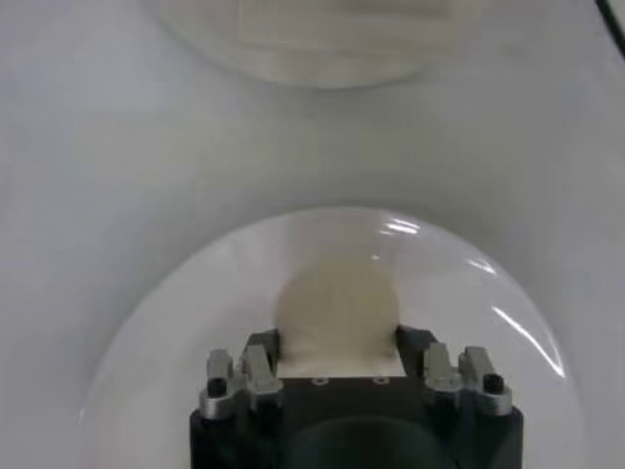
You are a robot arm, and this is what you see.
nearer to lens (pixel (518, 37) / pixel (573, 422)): pixel (573, 422)
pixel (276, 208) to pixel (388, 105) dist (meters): 0.11
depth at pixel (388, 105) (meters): 0.29
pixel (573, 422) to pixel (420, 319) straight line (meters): 0.12
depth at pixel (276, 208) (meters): 0.28
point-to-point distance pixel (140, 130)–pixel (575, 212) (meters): 0.31
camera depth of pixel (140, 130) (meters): 0.27
